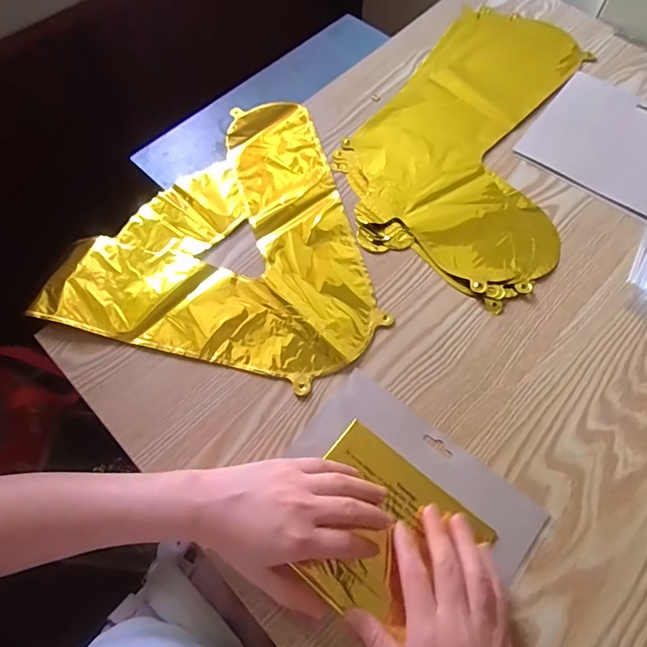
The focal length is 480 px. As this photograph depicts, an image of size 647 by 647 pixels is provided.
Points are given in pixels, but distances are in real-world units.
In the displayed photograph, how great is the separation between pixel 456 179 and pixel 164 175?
347 millimetres

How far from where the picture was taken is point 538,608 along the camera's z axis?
373 millimetres

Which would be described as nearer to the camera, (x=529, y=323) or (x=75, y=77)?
(x=529, y=323)

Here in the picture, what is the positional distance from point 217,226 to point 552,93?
45.5 cm

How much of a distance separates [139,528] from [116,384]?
0.500 feet

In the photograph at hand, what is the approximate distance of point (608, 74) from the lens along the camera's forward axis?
632 mm

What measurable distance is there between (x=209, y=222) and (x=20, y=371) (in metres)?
0.635

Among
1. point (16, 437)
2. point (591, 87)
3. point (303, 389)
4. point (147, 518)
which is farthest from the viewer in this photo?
point (16, 437)

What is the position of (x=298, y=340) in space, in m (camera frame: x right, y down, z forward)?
(-0.026, 0.015, 0.458)

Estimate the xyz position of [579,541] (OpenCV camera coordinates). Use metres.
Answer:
(0.200, 0.170, 0.395)

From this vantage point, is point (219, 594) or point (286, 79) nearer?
point (219, 594)

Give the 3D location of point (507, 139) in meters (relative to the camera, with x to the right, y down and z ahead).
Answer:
(0.216, -0.220, 0.580)

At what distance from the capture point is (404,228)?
517mm

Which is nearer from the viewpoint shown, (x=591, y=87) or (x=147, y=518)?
(x=147, y=518)

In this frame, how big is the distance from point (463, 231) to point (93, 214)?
0.899m

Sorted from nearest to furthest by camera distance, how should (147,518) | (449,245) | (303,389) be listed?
(147,518) → (303,389) → (449,245)

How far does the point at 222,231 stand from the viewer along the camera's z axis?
512 millimetres

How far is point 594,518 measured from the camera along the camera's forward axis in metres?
0.403

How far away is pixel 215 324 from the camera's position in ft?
1.519

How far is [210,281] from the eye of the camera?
1.593ft

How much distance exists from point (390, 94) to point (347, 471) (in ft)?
1.553

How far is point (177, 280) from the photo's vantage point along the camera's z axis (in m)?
0.478

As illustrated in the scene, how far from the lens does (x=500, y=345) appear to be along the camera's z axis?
466mm
